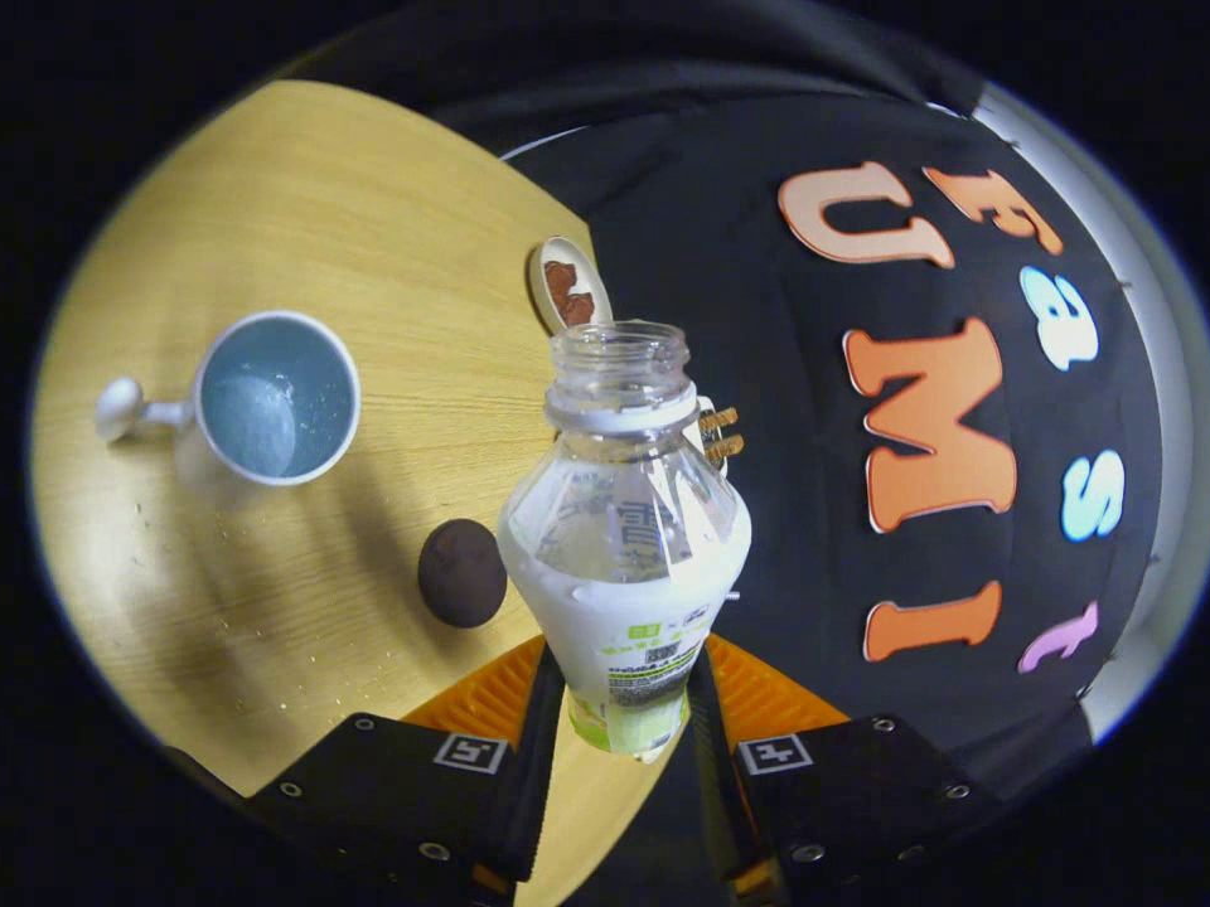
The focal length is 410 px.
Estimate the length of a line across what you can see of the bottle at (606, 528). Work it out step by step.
Actual span ≈ 5.4 cm
Edges: (508, 500), (741, 568)
Span in the image = √((741 - 508)² + (568 - 500)²) = 243 px
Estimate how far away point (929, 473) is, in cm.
53.4
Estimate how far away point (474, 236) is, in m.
0.402
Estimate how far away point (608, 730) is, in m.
0.129
